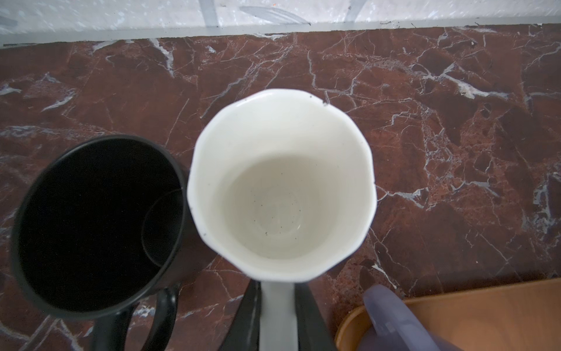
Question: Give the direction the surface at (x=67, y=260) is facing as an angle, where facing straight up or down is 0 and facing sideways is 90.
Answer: Approximately 90°

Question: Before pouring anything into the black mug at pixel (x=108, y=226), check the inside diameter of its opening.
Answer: Approximately 76 millimetres

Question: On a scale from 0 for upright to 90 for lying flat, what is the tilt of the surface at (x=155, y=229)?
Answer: Approximately 87°

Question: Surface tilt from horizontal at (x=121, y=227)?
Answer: Approximately 89°

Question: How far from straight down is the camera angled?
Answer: Approximately 18°

